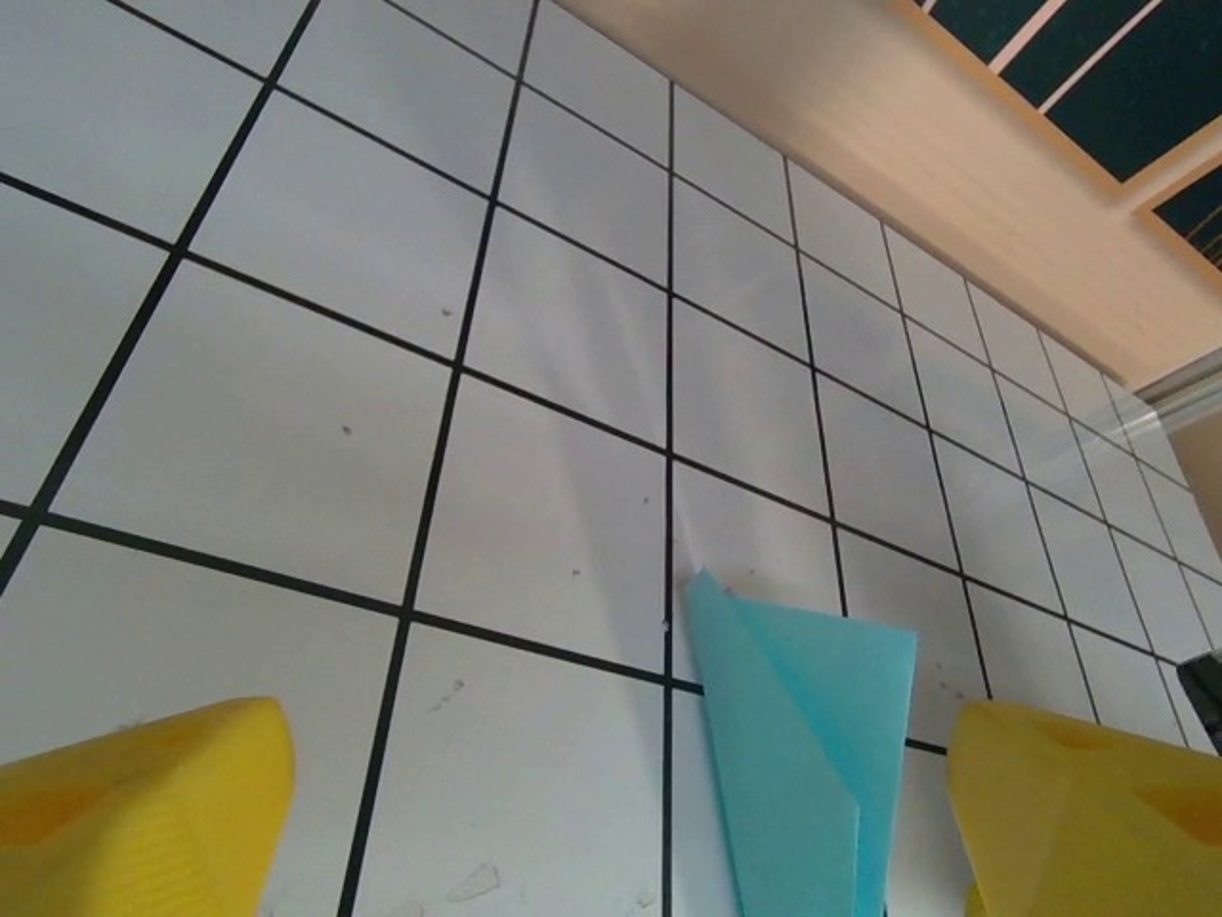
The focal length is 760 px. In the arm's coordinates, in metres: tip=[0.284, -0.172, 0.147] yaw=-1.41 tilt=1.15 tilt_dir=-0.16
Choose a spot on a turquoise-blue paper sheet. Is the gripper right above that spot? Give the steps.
Turquoise-blue paper sheet: at (808, 688)
Spot straight below the gripper: (308, 849)
Error right in the picture ≈ 0.145 m
Error up in the picture ≈ 0.055 m
Picture right, in the arm's axes = (cos(yaw), sin(yaw)) = (cos(-1.41), sin(-1.41)) = (0.160, -0.987)
Picture up, in the arm's axes = (-sin(yaw), cos(yaw)) = (0.987, 0.160)
Move = error right · picture right + error up · picture up = 0.145 · (0.160, -0.987) + 0.055 · (0.987, 0.160) = (0.077, -0.134) m
Target = tip + move = (0.284, -0.172) + (0.077, -0.134) = (0.361, -0.306) m
Length of the move = √(0.077² + (-0.134)²) = 0.155 m
Lined up (within 0.02 m)? 0.155 ≥ 0.02, so no
